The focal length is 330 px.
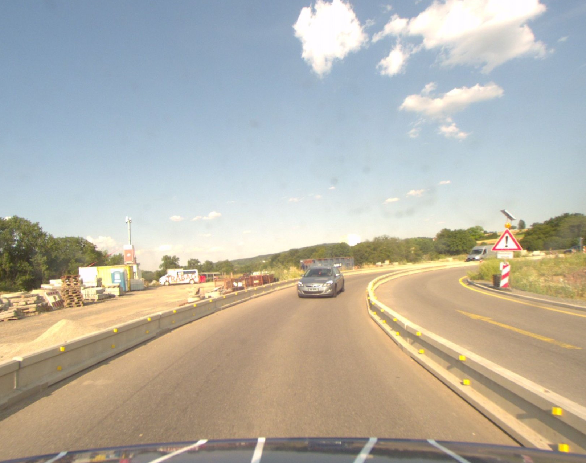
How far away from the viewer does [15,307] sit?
532 inches

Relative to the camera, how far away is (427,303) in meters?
12.7

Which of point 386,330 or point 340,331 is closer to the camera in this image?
point 386,330

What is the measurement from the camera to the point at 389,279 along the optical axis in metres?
25.4

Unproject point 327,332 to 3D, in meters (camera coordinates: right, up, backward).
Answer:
(0.81, -2.49, -8.02)

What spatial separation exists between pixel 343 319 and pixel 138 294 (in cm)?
2253

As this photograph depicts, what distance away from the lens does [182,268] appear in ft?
152

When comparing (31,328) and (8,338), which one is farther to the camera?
(31,328)

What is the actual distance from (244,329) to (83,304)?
14302 millimetres

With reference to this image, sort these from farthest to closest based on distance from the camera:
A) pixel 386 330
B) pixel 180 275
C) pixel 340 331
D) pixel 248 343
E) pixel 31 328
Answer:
1. pixel 180 275
2. pixel 31 328
3. pixel 340 331
4. pixel 386 330
5. pixel 248 343

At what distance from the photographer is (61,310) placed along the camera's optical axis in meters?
15.7

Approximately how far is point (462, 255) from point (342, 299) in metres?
47.1

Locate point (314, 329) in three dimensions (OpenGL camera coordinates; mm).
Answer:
(513, -2575, -8531)

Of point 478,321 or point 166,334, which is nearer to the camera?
point 166,334

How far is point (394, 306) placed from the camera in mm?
12541

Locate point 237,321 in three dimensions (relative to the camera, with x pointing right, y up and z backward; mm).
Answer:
(-1745, -2771, -9797)

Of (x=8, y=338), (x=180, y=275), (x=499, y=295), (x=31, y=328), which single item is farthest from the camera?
(x=180, y=275)

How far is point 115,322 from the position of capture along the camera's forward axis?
440 inches

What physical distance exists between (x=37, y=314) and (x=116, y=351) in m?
12.0

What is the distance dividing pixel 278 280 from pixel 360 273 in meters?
16.3

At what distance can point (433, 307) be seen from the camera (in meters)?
12.1

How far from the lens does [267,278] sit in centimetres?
2260

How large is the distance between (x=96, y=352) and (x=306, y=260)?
112ft
